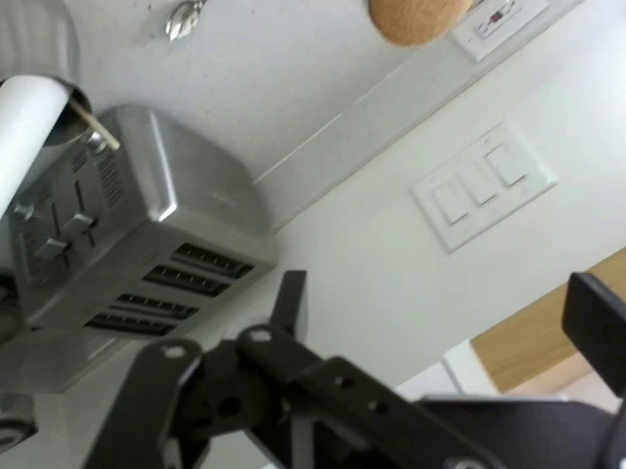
> From the camera's point of view, which is nearer: the thin wooden stick at (94, 123) or the spot at (329, 138)?
The thin wooden stick at (94, 123).
> How far is the cup at (29, 39) from the thin wooden stick at (94, 123)? Answer in centimetres.
Around 10.5 centimeters.
> How much extra distance from the camera does the spot at (64, 403) have compared with the spot at (151, 169)? Answer in centimetres.
Around 38.6 centimeters.
> Estimate how far the spot at (257, 43) lies from the spot at (329, 138) in the physical scene. Answer in centimetres.
Around 21.3 centimeters.
> Depth-wise, which is further back, the cup at (29, 39) or the spot at (397, 335)?
The spot at (397, 335).
> What's the camera depth reading for the spot at (257, 43)? Answer in centimetres.
Around 64.5 centimeters.
